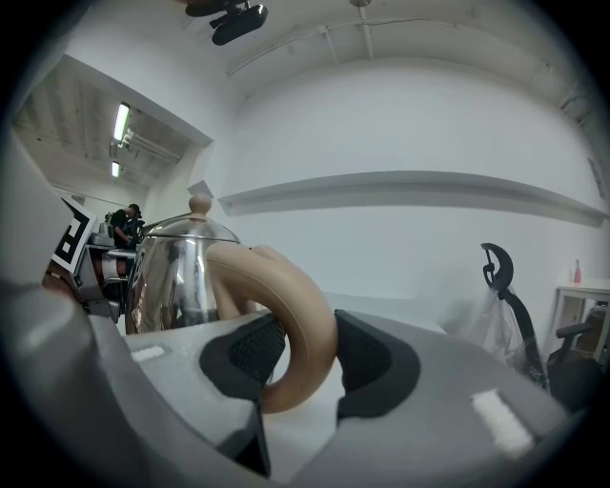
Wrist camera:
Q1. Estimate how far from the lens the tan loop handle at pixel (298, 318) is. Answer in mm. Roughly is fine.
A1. 80

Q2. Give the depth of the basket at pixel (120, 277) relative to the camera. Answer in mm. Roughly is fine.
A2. not visible

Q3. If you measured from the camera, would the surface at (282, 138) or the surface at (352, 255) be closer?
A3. surface at (352, 255)

